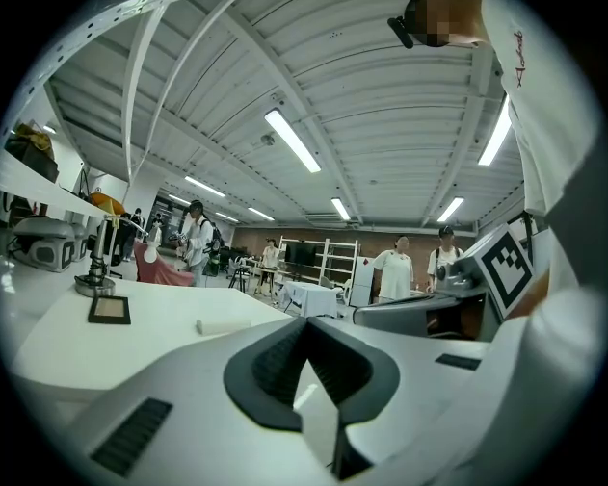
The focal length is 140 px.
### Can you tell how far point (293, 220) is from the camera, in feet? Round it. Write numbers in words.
seventeen feet

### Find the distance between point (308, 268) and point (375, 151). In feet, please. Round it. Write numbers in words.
twelve feet

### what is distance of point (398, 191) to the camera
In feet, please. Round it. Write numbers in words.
nine feet

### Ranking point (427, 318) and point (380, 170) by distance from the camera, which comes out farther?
point (380, 170)

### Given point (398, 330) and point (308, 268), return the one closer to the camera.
point (398, 330)

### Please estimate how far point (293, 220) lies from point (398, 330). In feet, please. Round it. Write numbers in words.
seventeen feet

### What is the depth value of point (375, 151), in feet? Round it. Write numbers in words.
six feet

